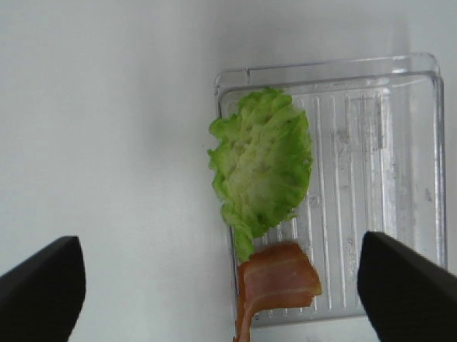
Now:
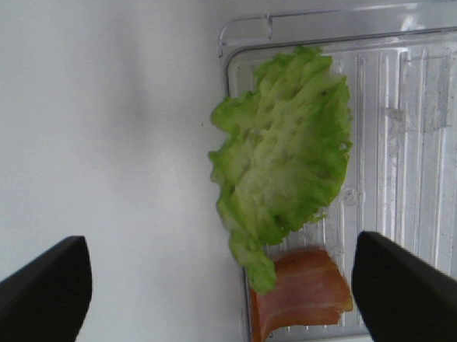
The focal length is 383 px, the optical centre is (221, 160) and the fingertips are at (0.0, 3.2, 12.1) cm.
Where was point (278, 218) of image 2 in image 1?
[260, 217]
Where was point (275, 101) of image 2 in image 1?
[253, 124]
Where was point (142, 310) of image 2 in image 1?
[152, 296]
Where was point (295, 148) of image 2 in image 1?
[270, 161]
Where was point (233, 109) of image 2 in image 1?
[223, 124]
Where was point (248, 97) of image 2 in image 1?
[233, 118]
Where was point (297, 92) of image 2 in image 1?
[269, 119]
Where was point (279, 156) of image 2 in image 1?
[258, 166]
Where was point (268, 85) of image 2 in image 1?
[247, 112]
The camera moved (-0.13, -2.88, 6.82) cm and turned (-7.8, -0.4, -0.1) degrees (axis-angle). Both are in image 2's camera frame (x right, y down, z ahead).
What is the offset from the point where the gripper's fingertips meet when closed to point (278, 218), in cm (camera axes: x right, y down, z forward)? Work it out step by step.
Same point in image 1: (260, 217)
Lens distortion: small
With the camera's turn undone = (260, 217) rotated by (7.8, 0.4, 0.1) degrees = (262, 165)
Disparity in y = 165 − 218 = -53 px
Pixels from centre = 165 − 160 = 5 px
Depth = (focal length × move down − pixels from centre × move ahead) / disparity = (383 × (-2.88) − 5 × 6.82) / (-53) = (-1103.04 − 34.1) / (-53) = -1137.14 / (-53) = 21.5 cm
Right of the camera = (x − centre x) × depth / focal length = (278 − 221) × 21.5 / 383 = 3.2 cm
Down from the camera = (y − centre y) × depth / focal length = (218 − 160) × 21.5 / 383 = 3.3 cm
Offset = (right, down, depth) − fingertips = (3.2, 3.3, 21.5) − (0.0, 3.2, 12.1) = (3.2, 0.1, 9.4) cm
Is that point where the fingertips would close? no
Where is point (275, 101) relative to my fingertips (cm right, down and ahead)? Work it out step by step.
Same point in image 1: (253, 124)
Lens distortion: small
With the camera's turn undone = (253, 124) rotated by (7.8, 0.4, 0.1) degrees = (257, 70)
Disparity in y = 70 − 101 = -31 px
Pixels from centre = 70 − 160 = -90 px
Depth = (focal length × move down − pixels from centre × move ahead) / disparity = (383 × (-2.88) − (-90) × 6.82) / (-31) = (-1103.04 − (-613.8)) / (-31) = -489.24 / (-31) = 15.8 cm
Right of the camera = (x − centre x) × depth / focal length = (275 − 221) × 15.8 / 383 = 2.2 cm
Down from the camera = (y − centre y) × depth / focal length = (101 − 160) × 15.8 / 383 = -2.4 cm
Offset = (right, down, depth) − fingertips = (2.2, -2.4, 15.8) − (0.0, 3.2, 12.1) = (2.2, -5.6, 3.7) cm
Is that point where the fingertips would close? no
